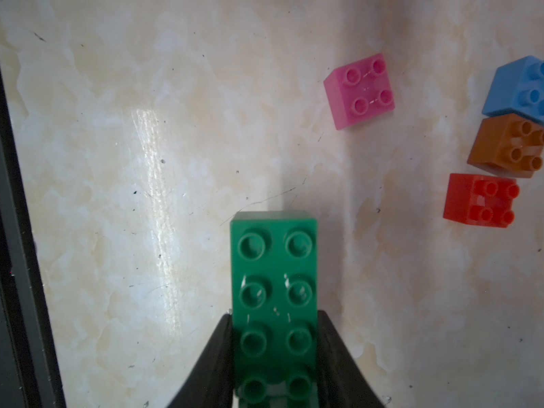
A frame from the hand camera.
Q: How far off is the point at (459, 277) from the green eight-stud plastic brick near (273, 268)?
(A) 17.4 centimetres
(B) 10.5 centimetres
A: (A)
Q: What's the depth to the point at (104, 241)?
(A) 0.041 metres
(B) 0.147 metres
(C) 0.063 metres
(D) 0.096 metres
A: (B)
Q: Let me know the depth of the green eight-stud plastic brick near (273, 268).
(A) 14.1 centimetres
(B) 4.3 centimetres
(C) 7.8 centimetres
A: (C)
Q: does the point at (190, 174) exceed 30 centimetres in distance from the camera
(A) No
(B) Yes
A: (A)
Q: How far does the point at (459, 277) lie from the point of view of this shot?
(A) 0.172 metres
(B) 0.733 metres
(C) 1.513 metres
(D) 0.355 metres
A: (A)
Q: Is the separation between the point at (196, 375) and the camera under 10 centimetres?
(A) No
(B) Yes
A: (B)
